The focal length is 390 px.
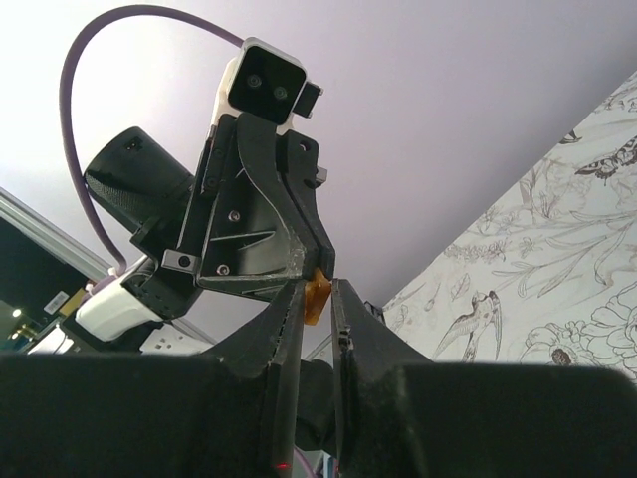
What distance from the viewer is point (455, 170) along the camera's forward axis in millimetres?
668

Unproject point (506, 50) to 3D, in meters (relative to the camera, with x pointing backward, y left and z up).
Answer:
(-0.589, -0.281, 0.291)

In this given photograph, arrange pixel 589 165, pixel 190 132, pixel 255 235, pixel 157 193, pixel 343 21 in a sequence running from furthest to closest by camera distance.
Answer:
pixel 190 132 > pixel 343 21 > pixel 589 165 > pixel 157 193 > pixel 255 235

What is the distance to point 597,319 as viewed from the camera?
369 mm

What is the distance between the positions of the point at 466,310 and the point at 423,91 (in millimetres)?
345

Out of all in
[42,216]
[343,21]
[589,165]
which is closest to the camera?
[589,165]

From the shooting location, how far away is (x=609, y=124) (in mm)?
544

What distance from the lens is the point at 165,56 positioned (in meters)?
0.606

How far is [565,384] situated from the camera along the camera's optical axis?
33 mm

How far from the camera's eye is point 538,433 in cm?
3.1

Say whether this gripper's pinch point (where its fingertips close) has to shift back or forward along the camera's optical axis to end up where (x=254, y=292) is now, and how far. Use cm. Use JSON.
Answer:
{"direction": "forward", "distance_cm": 5.2}

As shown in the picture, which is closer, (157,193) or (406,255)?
(157,193)

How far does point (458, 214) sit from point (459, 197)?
0.102 feet

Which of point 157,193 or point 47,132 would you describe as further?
point 47,132

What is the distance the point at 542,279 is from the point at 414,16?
0.415m

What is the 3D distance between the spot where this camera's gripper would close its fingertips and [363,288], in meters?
0.630

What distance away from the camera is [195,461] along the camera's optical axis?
3.2 cm

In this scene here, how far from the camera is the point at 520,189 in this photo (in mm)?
619

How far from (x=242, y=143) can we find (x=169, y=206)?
9.7 cm

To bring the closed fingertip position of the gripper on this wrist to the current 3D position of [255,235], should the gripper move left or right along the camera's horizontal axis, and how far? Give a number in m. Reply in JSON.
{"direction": "left", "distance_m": 0.026}

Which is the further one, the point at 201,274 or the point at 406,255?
the point at 406,255

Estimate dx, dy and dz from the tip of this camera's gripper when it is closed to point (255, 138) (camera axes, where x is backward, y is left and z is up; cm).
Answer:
(-6.5, 3.1, 7.4)

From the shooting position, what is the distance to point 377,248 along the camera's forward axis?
734 millimetres

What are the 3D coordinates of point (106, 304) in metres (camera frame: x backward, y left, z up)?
(-0.394, 0.219, -0.064)

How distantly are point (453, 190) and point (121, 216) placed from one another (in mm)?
551

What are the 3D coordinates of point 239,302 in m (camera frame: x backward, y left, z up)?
(-0.814, 0.171, -0.126)

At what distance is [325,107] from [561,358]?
1.566 feet
